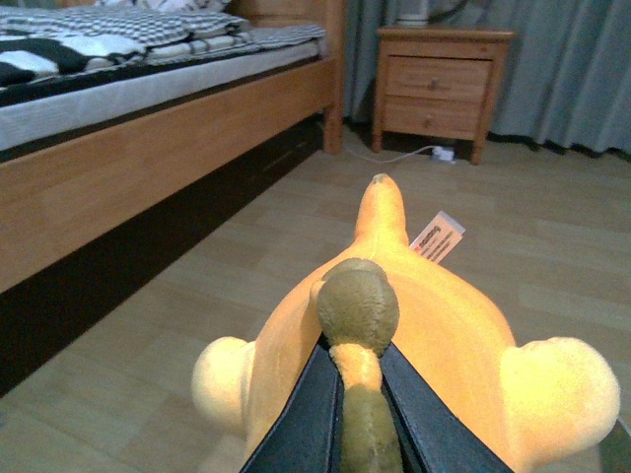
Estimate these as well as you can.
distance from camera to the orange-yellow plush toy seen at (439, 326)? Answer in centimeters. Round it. 11 cm.
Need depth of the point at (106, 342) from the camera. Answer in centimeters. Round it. 80 cm.
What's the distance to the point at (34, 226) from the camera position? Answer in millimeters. 605 mm.
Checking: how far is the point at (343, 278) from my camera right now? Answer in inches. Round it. 3 in.
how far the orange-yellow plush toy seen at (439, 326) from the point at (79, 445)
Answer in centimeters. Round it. 72 cm.
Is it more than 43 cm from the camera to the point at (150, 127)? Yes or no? Yes.
